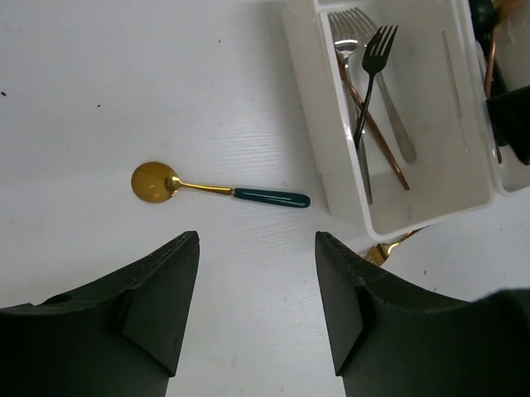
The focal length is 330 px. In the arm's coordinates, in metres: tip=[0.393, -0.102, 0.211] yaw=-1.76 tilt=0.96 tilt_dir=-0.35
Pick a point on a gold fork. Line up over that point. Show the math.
Gold fork: pixel (378, 254)
Going straight down, the gripper lands at: (219, 227)
Gap right in the picture ≈ 0.185 m
Gap up in the picture ≈ -0.033 m
Picture right, in the arm's axes = (cos(yaw), sin(yaw)) = (cos(-1.76), sin(-1.76)) = (-0.188, -0.982)
Picture up, in the arm's axes = (-sin(yaw), cos(yaw)) = (0.982, -0.188)
Move = gap right × picture right + gap up × picture up = 0.185 × (-0.188, -0.982) + (-0.033) × (0.982, -0.188) = (-0.067, -0.175) m
Goal = tip + move = (0.393, -0.102) + (-0.067, -0.175) = (0.326, -0.277) m
Distance to move = √((-0.067)² + (-0.175)²) = 0.187 m
Already lined up (within 0.02 m)? 0.187 ≥ 0.02, so no
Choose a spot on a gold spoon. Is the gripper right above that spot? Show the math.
Gold spoon: pixel (155, 182)
Going straight down, the gripper lands at: (219, 227)
Gap right in the picture ≈ -0.064 m
Gap up in the picture ≈ 0.046 m
Picture right, in the arm's axes = (cos(yaw), sin(yaw)) = (cos(-1.76), sin(-1.76)) = (-0.188, -0.982)
Picture up, in the arm's axes = (-sin(yaw), cos(yaw)) = (0.982, -0.188)
Move = gap right × picture right + gap up × picture up = -0.064 × (-0.188, -0.982) + 0.046 × (0.982, -0.188) = (0.057, 0.054) m
Goal = tip + move = (0.393, -0.102) + (0.057, 0.054) = (0.450, -0.048) m
Distance to move = √(0.057² + 0.054²) = 0.079 m
Lined up (within 0.02 m)? 0.079 ≥ 0.02, so no
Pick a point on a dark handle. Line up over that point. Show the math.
Dark handle: pixel (293, 200)
Going straight down, the gripper lands at: (219, 227)
Gap right in the picture ≈ 0.079 m
Gap up in the picture ≈ 0.028 m
Picture right, in the arm's axes = (cos(yaw), sin(yaw)) = (cos(-1.76), sin(-1.76)) = (-0.188, -0.982)
Picture up, in the arm's axes = (-sin(yaw), cos(yaw)) = (0.982, -0.188)
Move = gap right × picture right + gap up × picture up = 0.079 × (-0.188, -0.982) + 0.028 × (0.982, -0.188) = (0.013, -0.083) m
Goal = tip + move = (0.393, -0.102) + (0.013, -0.083) = (0.406, -0.185) m
Distance to move = √(0.013² + (-0.083)²) = 0.084 m
Already lined up (within 0.02 m)? 0.084 ≥ 0.02, so no
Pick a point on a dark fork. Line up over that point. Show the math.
Dark fork: pixel (379, 45)
Going straight down, the gripper lands at: (219, 227)
Gap right in the picture ≈ 0.169 m
Gap up in the picture ≈ 0.196 m
Picture right, in the arm's axes = (cos(yaw), sin(yaw)) = (cos(-1.76), sin(-1.76)) = (-0.188, -0.982)
Picture up, in the arm's axes = (-sin(yaw), cos(yaw)) = (0.982, -0.188)
Move = gap right × picture right + gap up × picture up = 0.169 × (-0.188, -0.982) + 0.196 × (0.982, -0.188) = (0.161, -0.203) m
Goal = tip + move = (0.393, -0.102) + (0.161, -0.203) = (0.554, -0.305) m
Distance to move = √(0.161² + (-0.203)²) = 0.259 m
Already lined up (within 0.02 m)? 0.259 ≥ 0.02, so no
